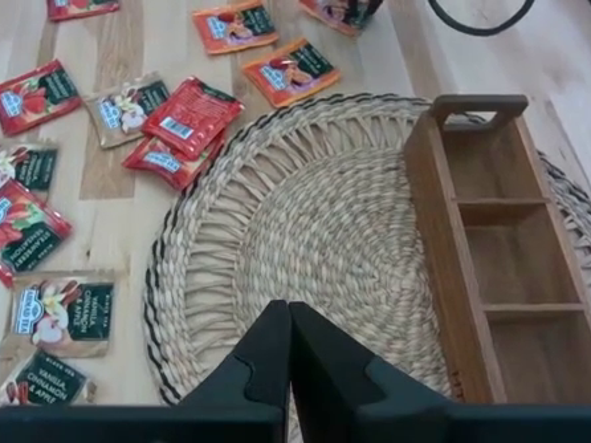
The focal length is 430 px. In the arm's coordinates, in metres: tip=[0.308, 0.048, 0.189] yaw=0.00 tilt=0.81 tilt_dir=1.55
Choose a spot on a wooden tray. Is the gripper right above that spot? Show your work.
Wooden tray: at (526, 349)
Where the gripper would land: (258, 400)
Error right in the picture ≈ 0.188 m
Error up in the picture ≈ 0.032 m
Picture right, in the arm's axes = (cos(yaw), sin(yaw)) = (cos(0.00), sin(0.00)) = (1.000, 0.000)
Picture up, in the arm's axes = (-sin(yaw), cos(yaw)) = (0.000, 1.000)
Move = error right · picture right + error up · picture up = 0.188 · (1.000, 0.000) + 0.032 · (0.000, 1.000) = (0.188, 0.032) m
Target = tip + move = (0.308, 0.048) + (0.188, 0.032) = (0.496, 0.080) m
Distance to move = √(0.188² + 0.032²) = 0.191 m
Lined up (within 0.02 m)? 0.191 ≥ 0.02, so no
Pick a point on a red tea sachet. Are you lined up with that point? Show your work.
Red tea sachet: at (37, 97)
Where the gripper would land: (258, 400)
Error right in the picture ≈ -0.203 m
Error up in the picture ≈ 0.265 m
Picture right, in the arm's axes = (cos(yaw), sin(yaw)) = (cos(0.00), sin(0.00)) = (1.000, 0.000)
Picture up, in the arm's axes = (-sin(yaw), cos(yaw)) = (0.000, 1.000)
Move = error right · picture right + error up · picture up = -0.203 · (1.000, 0.000) + 0.265 · (0.000, 1.000) = (-0.203, 0.265) m
Target = tip + move = (0.308, 0.048) + (-0.203, 0.265) = (0.105, 0.313) m
Distance to move = √((-0.203)² + 0.265²) = 0.334 m
Lined up (within 0.02 m)? 0.334 ≥ 0.02, so no
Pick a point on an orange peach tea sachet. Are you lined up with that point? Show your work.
Orange peach tea sachet: at (293, 72)
Where the gripper would land: (258, 400)
Error right in the picture ≈ 0.038 m
Error up in the picture ≈ 0.302 m
Picture right, in the arm's axes = (cos(yaw), sin(yaw)) = (cos(0.00), sin(0.00)) = (1.000, 0.000)
Picture up, in the arm's axes = (-sin(yaw), cos(yaw)) = (0.000, 1.000)
Move = error right · picture right + error up · picture up = 0.038 · (1.000, 0.000) + 0.302 · (0.000, 1.000) = (0.038, 0.302) m
Target = tip + move = (0.308, 0.048) + (0.038, 0.302) = (0.346, 0.350) m
Distance to move = √(0.038² + 0.302²) = 0.304 m
Lined up (within 0.02 m)? 0.304 ≥ 0.02, so no
